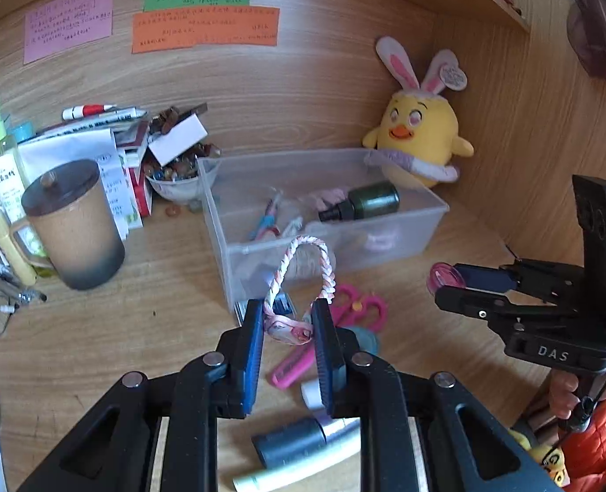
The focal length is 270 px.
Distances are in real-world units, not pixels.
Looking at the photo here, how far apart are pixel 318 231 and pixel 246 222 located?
0.464ft

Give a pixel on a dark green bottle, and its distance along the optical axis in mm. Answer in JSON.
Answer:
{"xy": [364, 202], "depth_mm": 292}

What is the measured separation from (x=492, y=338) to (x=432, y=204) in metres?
0.177

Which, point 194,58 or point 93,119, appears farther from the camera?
point 194,58

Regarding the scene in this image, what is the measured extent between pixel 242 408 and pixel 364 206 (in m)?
0.259

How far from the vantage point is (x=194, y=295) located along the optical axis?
0.794 feet

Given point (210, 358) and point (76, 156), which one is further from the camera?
point (76, 156)

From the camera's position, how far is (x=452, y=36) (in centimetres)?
33.4

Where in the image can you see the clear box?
[333,237]

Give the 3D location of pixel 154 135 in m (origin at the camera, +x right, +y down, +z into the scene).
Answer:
(-0.185, -0.138, 0.282)

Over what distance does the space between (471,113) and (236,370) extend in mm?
519

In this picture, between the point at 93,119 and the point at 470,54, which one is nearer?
the point at 93,119

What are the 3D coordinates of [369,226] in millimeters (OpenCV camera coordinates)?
(61, -18, 242)

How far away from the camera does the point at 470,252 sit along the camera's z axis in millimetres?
344

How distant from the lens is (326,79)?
38.7cm

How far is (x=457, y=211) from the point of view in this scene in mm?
428

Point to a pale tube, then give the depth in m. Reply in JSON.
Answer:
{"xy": [298, 468], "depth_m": 0.129}

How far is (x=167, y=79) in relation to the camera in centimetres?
28.8

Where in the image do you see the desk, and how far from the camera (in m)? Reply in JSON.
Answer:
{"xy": [113, 334], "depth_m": 0.192}

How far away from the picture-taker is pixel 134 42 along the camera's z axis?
22.9cm

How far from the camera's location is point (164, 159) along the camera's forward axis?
292 millimetres
